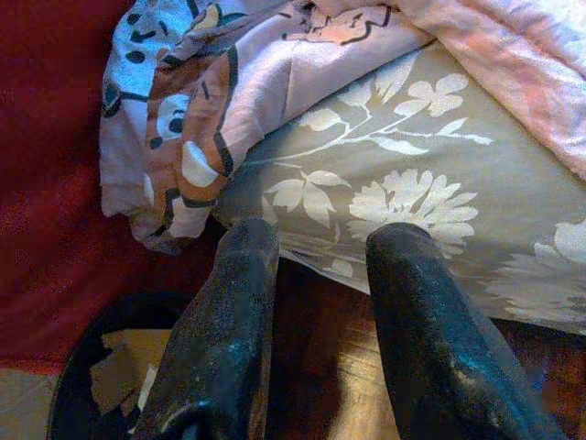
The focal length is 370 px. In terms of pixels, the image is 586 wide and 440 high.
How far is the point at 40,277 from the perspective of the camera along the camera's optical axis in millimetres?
466

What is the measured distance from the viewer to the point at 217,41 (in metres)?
0.399

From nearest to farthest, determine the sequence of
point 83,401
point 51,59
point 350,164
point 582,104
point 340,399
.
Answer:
point 582,104 < point 350,164 < point 51,59 < point 83,401 < point 340,399

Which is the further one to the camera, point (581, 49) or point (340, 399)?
point (340, 399)

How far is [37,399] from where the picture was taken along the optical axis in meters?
0.649

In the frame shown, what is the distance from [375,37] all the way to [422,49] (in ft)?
0.142

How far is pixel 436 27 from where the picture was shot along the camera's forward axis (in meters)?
0.287

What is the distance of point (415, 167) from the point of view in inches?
11.85

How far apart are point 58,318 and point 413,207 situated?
49.4cm

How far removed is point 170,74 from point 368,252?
0.358m

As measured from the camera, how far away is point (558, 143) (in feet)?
0.796

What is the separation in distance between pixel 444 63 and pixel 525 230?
15.0 cm

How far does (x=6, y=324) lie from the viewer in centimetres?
44.9

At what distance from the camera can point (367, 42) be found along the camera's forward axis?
0.313 meters

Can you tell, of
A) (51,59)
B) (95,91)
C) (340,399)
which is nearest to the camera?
(51,59)

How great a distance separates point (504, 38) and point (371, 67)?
0.345ft

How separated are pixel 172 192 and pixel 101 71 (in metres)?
0.245

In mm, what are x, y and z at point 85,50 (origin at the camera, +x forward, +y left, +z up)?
(440, 250, 200)

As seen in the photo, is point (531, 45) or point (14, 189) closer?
point (531, 45)

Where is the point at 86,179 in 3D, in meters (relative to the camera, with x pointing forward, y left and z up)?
(0.491, 0.277, 0.052)

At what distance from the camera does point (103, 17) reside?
1.496ft

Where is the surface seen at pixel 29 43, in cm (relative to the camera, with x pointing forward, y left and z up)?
(36.5, 26.3, 17.3)

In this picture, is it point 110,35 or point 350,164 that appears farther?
point 110,35
